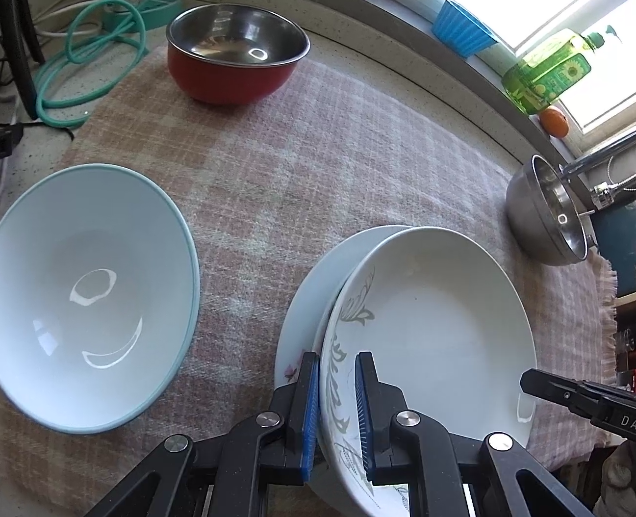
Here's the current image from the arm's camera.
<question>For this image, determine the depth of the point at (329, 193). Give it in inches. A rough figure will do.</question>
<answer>9 inches</answer>
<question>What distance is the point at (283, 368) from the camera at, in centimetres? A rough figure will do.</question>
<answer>14 centimetres</answer>
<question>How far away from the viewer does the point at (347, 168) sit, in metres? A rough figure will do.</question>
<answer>0.24 metres</answer>
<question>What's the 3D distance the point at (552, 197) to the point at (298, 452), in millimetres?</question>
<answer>437 millimetres</answer>
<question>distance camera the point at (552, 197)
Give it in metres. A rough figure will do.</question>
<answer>0.32 metres</answer>
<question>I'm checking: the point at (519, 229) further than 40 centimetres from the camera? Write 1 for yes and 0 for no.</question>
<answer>0</answer>
